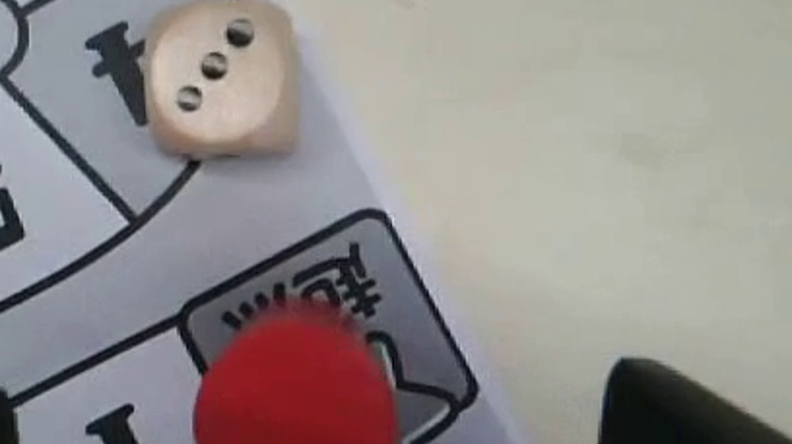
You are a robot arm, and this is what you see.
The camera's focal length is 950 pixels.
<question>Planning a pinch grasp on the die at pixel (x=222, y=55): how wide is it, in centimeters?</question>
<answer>approximately 3.0 centimeters</answer>
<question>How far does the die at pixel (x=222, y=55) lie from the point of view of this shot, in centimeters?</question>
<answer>approximately 18.9 centimeters</answer>
